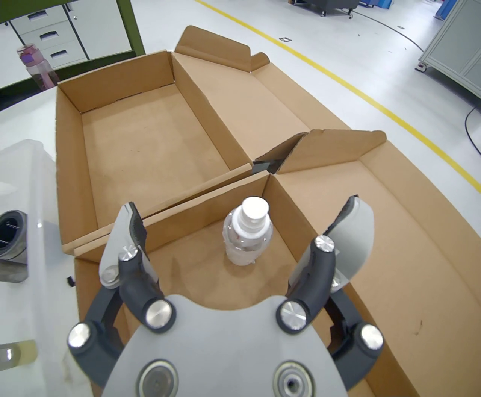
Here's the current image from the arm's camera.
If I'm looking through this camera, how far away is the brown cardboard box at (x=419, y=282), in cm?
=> 17 centimetres
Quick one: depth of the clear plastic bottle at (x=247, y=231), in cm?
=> 12 centimetres
